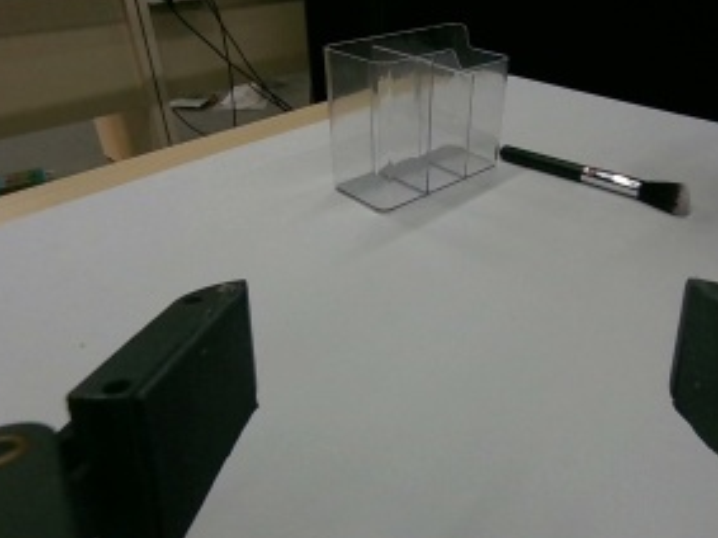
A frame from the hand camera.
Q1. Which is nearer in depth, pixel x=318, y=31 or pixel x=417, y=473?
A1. Pixel x=417, y=473

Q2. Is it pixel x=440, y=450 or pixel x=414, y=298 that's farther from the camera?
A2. Pixel x=414, y=298

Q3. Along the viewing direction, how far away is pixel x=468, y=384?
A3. 25 cm

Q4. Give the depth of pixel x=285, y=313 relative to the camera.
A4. 30 cm

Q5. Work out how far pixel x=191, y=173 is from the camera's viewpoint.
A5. 44 cm

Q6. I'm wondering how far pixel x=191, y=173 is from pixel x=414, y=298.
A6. 23 cm

